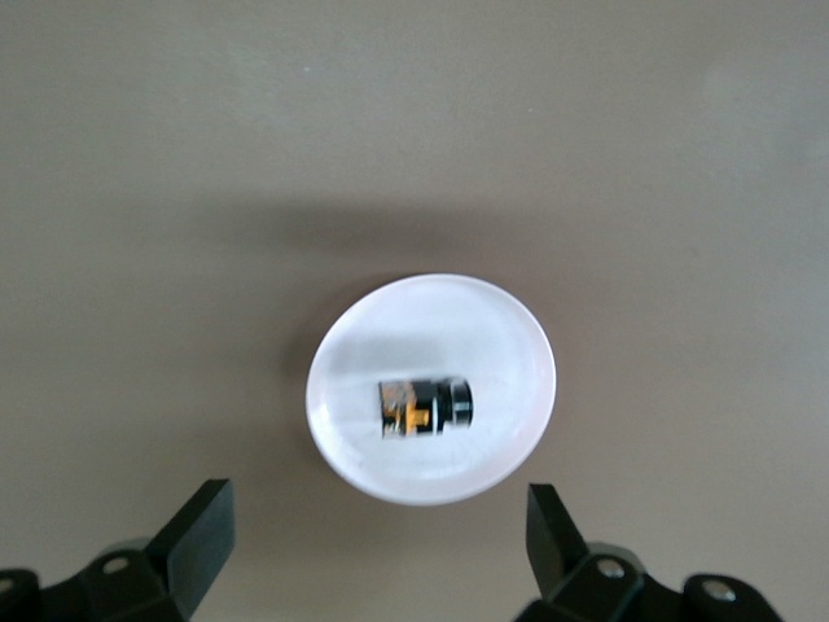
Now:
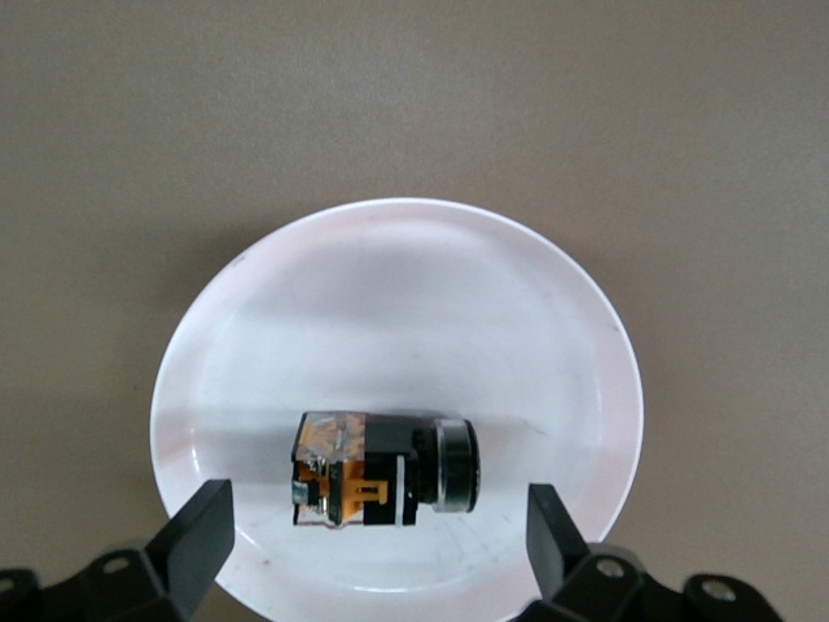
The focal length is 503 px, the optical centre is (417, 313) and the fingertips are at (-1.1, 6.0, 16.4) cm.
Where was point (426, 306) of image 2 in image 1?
[441, 321]
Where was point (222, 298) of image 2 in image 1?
[341, 325]
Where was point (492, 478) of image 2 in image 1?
[480, 410]
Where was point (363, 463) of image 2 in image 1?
[415, 405]
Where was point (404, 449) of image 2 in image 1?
[435, 395]
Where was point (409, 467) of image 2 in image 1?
[439, 403]
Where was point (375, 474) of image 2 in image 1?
[421, 409]
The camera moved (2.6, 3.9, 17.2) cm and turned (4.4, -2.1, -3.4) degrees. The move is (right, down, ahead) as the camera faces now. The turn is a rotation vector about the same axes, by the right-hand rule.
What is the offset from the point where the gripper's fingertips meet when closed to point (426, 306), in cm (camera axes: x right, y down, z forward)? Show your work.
Match in image 1: (441, 321)
Lens distortion: small
Without the rotation = (441, 321) rotated by (-4.4, 2.1, 3.4) degrees = (458, 362)
Disparity in y = 362 - 306 = 56 px
Pixels from centre = 362 - 313 = 49 px
Depth = (focal length * move down - pixels from centre * move ahead) / disparity = (503 * 3.9 - 49 * 17.2) / 56 = (1961.7 - 842.8) / 56 = 1118.9 / 56 = 20.0 cm
Right of the camera = (x - centre x) * depth / focal length = (426 - 417) * 20.0 / 503 = 0.4 cm
Down from the camera = (y - centre y) * depth / focal length = (306 - 313) * 20.0 / 503 = -0.3 cm
From the fingertips = (right, down, depth) - fingertips = (0.4, -0.3, 20.0) - (-1.1, 6.0, 16.4) = (1.5, -6.3, 3.6) cm
Is that point where the fingertips would close? no
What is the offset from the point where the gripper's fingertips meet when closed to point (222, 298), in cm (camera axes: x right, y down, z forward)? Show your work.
Match in image 1: (341, 325)
Lens distortion: small
Without the rotation = (341, 325) rotated by (-4.4, 2.1, 3.4) degrees = (358, 360)
Disparity in x = 358 - 222 = 136 px
Pixels from centre = 358 - 417 = -59 px
Depth = (focal length * move right - pixels from centre * move ahead) / disparity = (503 * 2.6 - (-59) * 17.2) / 136 = (1307.8 - (-1014.8)) / 136 = 2322.6 / 136 = 17.1 cm
Right of the camera = (x - centre x) * depth / focal length = (222 - 417) * 17.1 / 503 = -6.6 cm
Down from the camera = (y - centre y) * depth / focal length = (298 - 313) * 17.1 / 503 = -0.5 cm
From the fingertips = (right, down, depth) - fingertips = (-6.6, -0.5, 17.1) - (-1.1, 6.0, 16.4) = (-5.5, -6.5, 0.7) cm
Is that point where the fingertips would close? no
